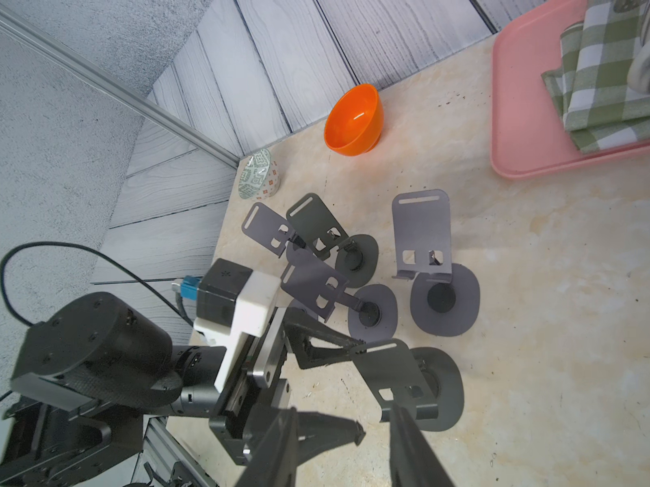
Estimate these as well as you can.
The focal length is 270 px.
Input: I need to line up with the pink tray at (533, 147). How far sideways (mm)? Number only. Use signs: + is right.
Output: 212
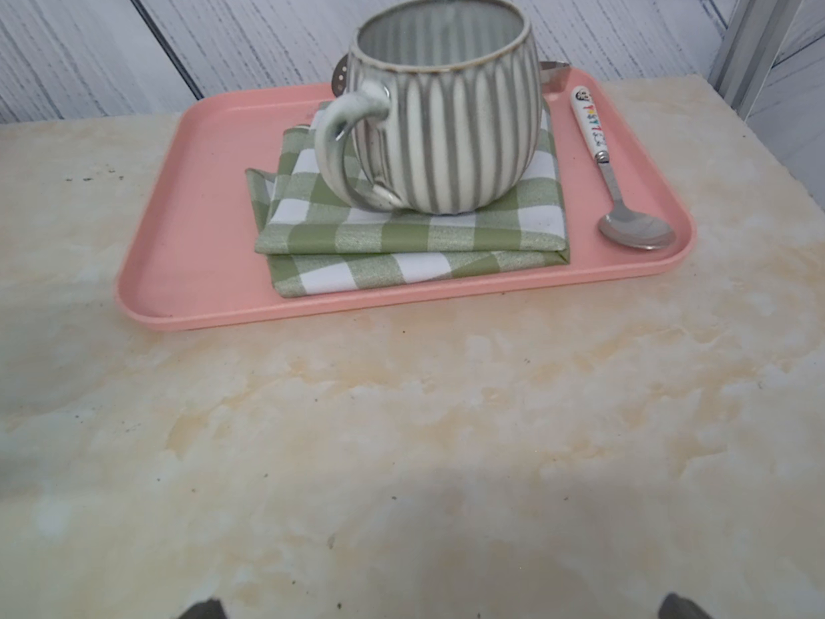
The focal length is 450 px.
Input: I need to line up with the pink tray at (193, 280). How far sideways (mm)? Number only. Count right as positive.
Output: -139
